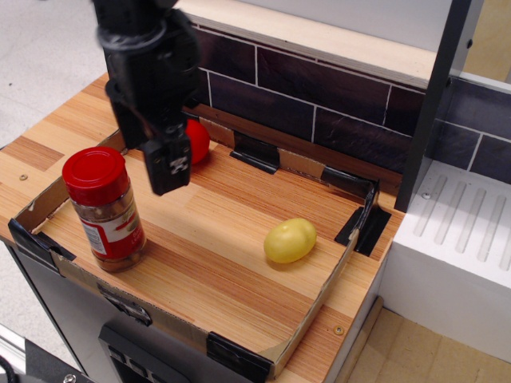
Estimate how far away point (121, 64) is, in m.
0.291
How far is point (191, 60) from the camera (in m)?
0.304
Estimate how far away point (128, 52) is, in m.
0.273
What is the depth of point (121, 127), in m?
0.361
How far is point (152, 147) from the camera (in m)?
0.302
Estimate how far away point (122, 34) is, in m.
0.275
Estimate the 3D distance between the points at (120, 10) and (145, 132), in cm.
12.5
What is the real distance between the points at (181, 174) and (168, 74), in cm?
7.3
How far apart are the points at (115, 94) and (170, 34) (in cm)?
7.9
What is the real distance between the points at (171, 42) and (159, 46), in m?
0.008
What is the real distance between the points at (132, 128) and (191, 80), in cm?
7.8
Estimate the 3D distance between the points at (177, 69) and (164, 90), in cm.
1.6
